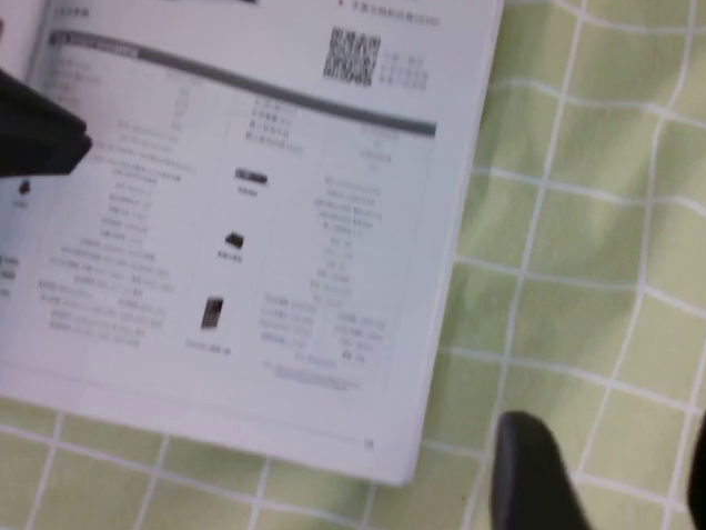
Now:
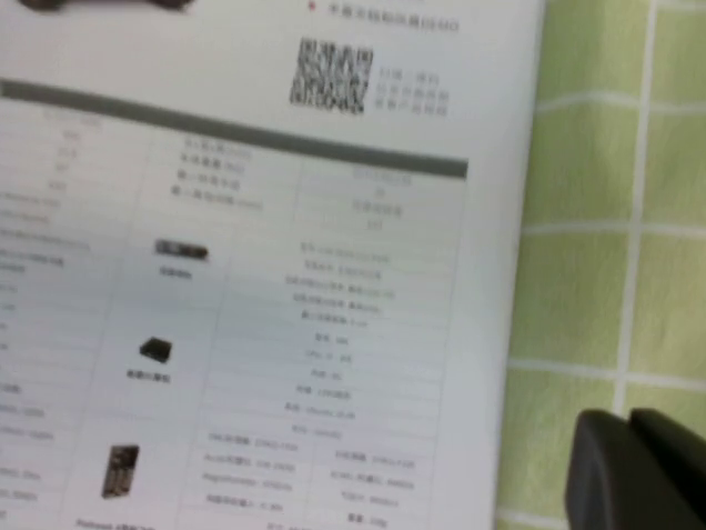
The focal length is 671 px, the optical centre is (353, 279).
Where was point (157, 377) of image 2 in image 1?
[235, 257]
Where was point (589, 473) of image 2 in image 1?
on the gripper
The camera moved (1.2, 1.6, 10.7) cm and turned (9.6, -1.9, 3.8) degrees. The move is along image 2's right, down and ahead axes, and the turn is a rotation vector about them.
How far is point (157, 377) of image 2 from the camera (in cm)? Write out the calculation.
Match in image 1: (235, 257)
Lens distortion: small
Without the rotation = (235, 257) rotated by (-9.6, 1.9, -3.8) degrees = (259, 377)
Shift in x = 259 - 157 = 102 px
Pixels from centre = 259 - 353 = -94 px
Depth = (focal length × move right - pixels from centre × move ahead) / shift = (671 × 1.2 - (-94) × 10.7) / 102 = (805.2 - (-1005.8)) / 102 = 1811 / 102 = 17.8 cm
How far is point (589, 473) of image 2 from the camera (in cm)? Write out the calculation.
Match in image 1: it moves with the camera, so can't triangulate
Depth ≈ 10.4 cm
